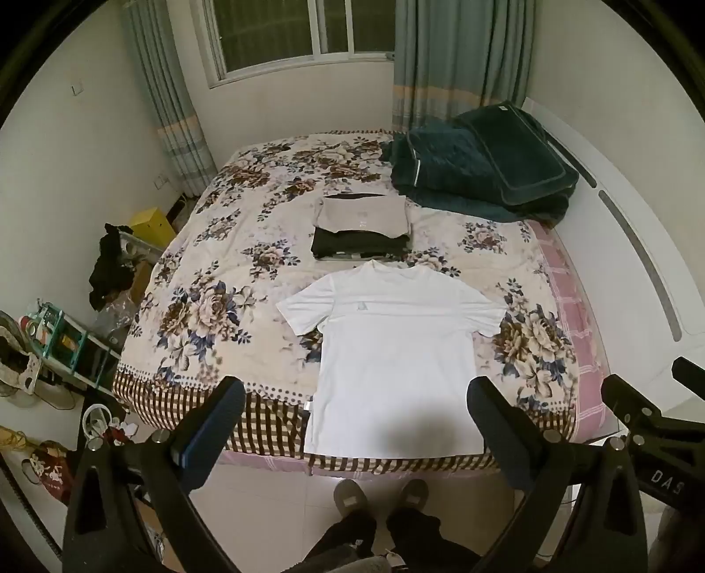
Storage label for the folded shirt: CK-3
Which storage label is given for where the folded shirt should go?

CK-3

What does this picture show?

A white T-shirt is laid flat on a bed with a floral cover, with folded clothes and a dark green folded quilt also on the bed and dark gripper arms at the bottom of the view.

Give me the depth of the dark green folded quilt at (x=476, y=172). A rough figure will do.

42 in

